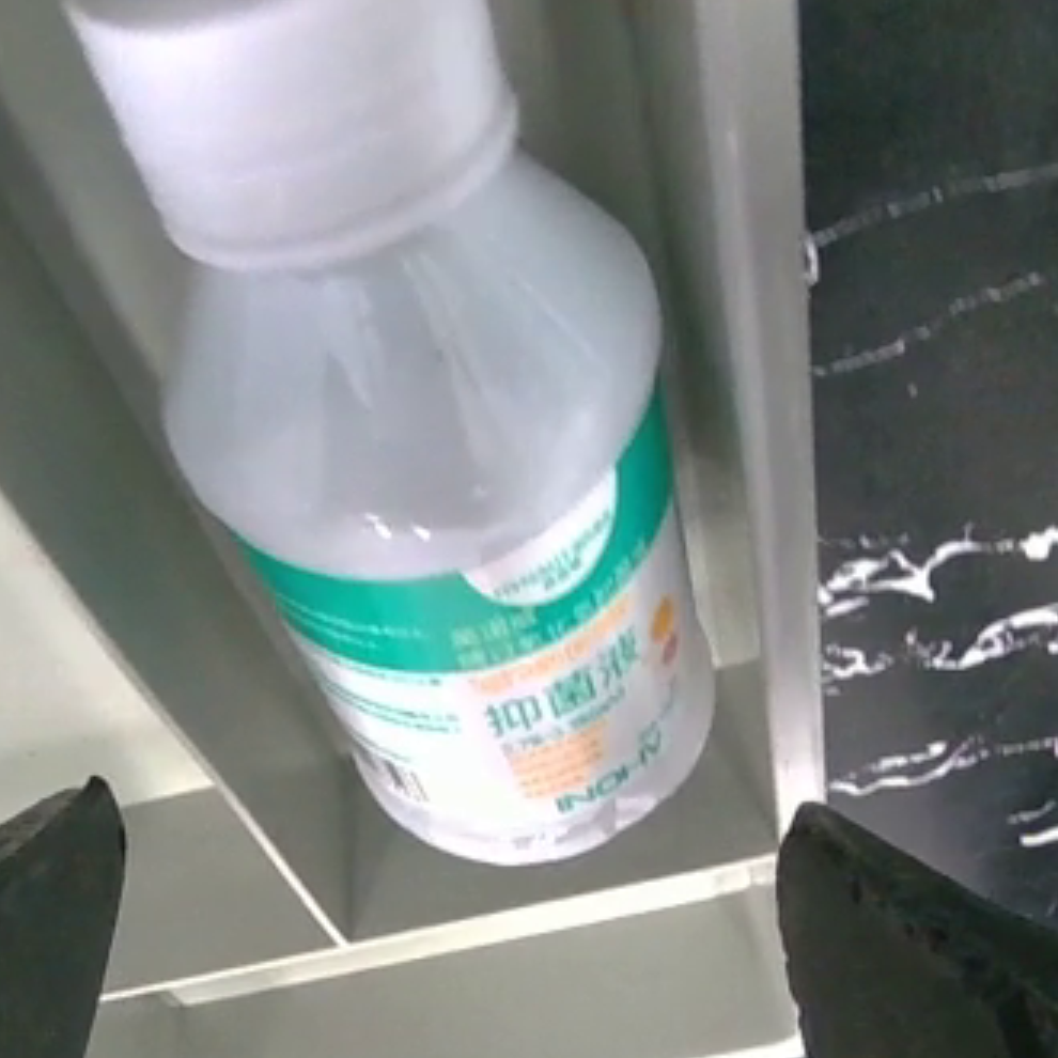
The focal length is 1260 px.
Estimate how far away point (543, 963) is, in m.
0.263
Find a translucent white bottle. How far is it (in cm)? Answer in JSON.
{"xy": [411, 405], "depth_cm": 11.0}
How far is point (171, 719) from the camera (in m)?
0.139
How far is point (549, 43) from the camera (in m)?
0.118
